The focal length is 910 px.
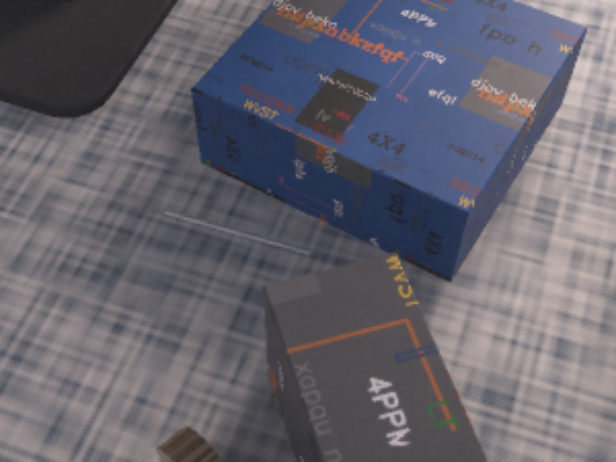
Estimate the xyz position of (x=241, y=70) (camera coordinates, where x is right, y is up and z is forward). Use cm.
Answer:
(-3.4, 8.0, 46.3)

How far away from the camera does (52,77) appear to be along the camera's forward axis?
0.527 metres

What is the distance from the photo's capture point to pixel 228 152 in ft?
1.570

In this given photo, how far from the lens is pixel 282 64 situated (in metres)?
0.465

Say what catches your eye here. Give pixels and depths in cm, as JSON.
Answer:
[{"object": "box", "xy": [376, 428], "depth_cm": 32.6}]

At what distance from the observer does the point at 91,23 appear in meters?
0.554

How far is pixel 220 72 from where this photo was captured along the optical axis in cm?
46.2

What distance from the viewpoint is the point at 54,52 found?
539 millimetres

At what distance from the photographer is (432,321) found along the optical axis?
44.2 cm

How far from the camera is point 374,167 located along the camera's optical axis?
42.5 centimetres
